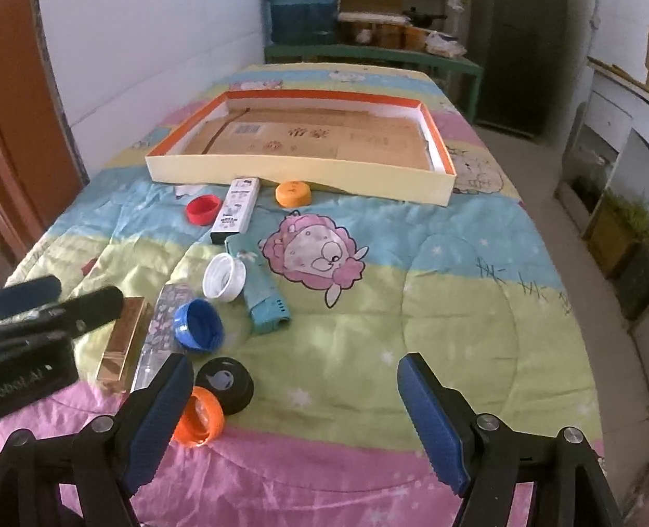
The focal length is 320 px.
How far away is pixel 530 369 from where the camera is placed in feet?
0.54

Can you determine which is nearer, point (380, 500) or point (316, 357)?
point (380, 500)

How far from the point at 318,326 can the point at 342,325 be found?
1.5 cm

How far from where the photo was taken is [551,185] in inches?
55.86

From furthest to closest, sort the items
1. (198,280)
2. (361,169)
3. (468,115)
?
(468,115)
(361,169)
(198,280)

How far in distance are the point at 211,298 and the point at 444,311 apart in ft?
0.49

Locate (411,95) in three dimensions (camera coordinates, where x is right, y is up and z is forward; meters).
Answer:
(0.173, 0.323, 0.544)

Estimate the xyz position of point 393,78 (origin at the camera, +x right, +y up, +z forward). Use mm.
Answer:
(167, 424, 641)

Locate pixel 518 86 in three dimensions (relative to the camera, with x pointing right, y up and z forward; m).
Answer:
(1.350, 1.206, 1.649)

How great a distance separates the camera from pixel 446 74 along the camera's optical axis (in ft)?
6.00

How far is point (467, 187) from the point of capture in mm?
305

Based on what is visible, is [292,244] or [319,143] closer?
[292,244]

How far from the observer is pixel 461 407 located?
0.259 ft

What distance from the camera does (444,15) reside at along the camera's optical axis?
1.52 metres

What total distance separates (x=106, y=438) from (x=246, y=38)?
104.2cm

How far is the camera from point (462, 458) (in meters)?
0.06

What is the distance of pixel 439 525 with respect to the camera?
0.350 ft

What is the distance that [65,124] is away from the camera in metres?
0.25

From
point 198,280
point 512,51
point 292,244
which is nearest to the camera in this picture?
point 198,280

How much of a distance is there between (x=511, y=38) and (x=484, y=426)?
91.88 inches

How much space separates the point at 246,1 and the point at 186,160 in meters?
0.83

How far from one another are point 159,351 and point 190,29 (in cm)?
62.7
